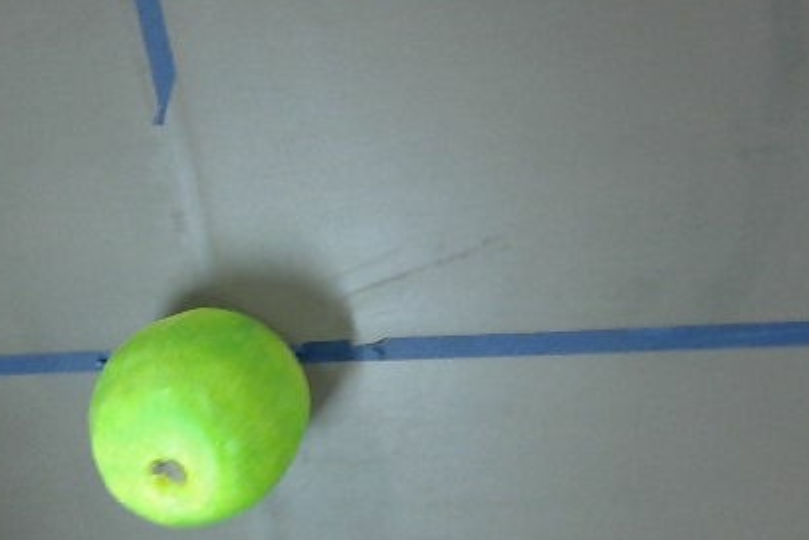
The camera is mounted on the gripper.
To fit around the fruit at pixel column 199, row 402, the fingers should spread 3 in.
